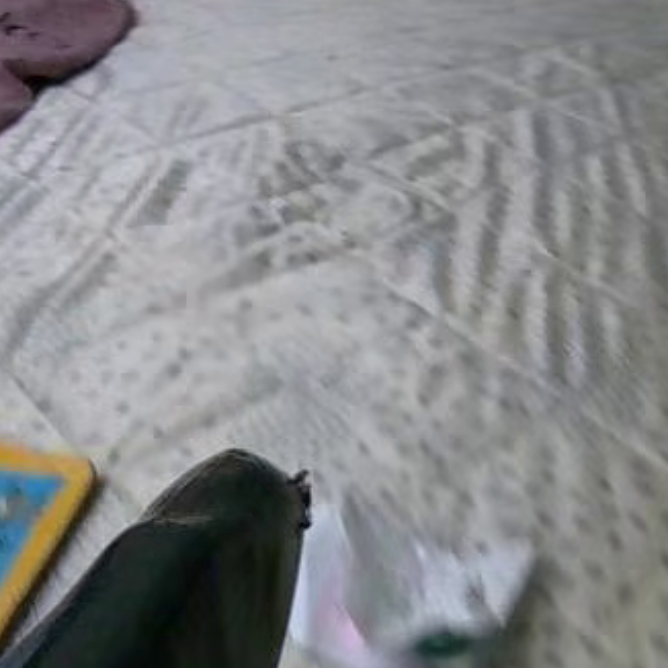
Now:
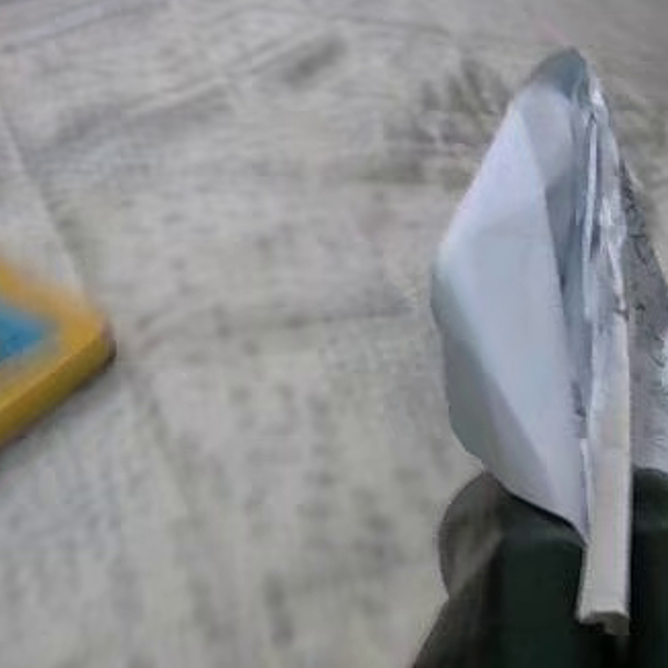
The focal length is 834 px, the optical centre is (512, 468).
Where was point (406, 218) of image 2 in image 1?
[268, 310]
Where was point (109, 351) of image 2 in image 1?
[97, 480]
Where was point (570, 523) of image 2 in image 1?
moved
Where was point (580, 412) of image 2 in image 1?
moved
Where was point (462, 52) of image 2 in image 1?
[285, 132]
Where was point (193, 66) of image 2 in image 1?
[84, 238]
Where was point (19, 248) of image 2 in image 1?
[20, 433]
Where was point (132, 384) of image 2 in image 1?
[119, 499]
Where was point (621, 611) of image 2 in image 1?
moved
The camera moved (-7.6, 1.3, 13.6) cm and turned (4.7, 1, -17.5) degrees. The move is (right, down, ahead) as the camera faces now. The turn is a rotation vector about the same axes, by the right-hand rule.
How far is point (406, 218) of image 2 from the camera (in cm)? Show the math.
In image 1: (268, 310)
Lens distortion: small
Corrected for the turn = (268, 310) rotated by (-4.7, -1, 17.5) degrees = (304, 311)
Shift in x = 304 - 406 = -102 px
Pixels from centre = 304 - 512 = -208 px
Depth = (focal length × move right - pixels from centre × move ahead) / shift = (834 × (-7.6) - (-208) × 13.6) / (-102) = (-6338.4 - (-2828.8)) / (-102) = -3509.6 / (-102) = 34.4 cm
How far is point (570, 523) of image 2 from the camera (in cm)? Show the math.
In image 1: it moved, so can't triangulate
Depth by eye ≈ 7.6 cm
